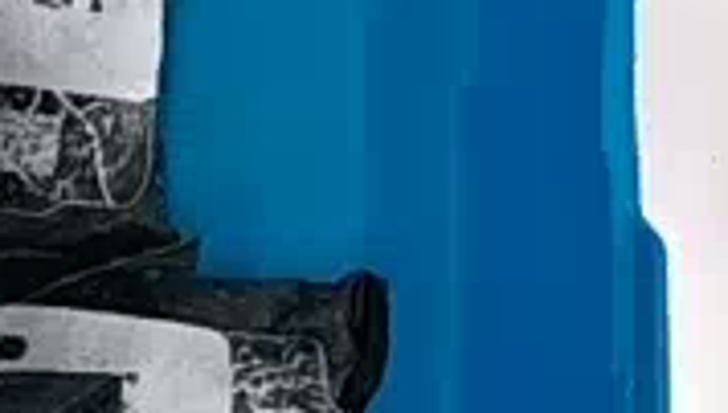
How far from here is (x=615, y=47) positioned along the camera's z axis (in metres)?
0.272

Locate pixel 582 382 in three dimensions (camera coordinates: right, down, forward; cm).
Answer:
(6.6, 5.2, 26.7)

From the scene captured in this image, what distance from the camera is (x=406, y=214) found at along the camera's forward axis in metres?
0.303

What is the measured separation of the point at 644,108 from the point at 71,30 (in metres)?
0.243

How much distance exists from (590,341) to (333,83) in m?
0.116

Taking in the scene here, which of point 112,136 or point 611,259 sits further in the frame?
point 611,259

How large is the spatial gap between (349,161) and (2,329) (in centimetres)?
12.0

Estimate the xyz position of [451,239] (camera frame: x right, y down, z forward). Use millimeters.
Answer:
(31, 11, 307)

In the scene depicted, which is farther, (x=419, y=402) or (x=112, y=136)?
(x=419, y=402)

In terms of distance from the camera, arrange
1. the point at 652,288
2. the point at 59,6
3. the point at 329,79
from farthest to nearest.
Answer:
the point at 329,79 > the point at 652,288 > the point at 59,6

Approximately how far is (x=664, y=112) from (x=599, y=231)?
130 mm

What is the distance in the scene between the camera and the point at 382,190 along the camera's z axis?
300mm

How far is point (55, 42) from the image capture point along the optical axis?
21.4 cm

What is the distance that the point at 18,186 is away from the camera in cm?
21.4

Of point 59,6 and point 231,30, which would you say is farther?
point 231,30

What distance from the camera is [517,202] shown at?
0.291 meters

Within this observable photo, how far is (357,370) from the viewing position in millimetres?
246

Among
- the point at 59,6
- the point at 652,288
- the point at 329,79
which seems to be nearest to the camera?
the point at 59,6

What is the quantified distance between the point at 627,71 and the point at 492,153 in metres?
0.054

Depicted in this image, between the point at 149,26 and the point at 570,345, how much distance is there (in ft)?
0.503

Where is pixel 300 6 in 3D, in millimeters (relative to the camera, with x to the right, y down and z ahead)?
(-20, -66, 291)

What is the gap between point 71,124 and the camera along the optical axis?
21.6 cm

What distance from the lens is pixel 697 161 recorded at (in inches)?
15.04
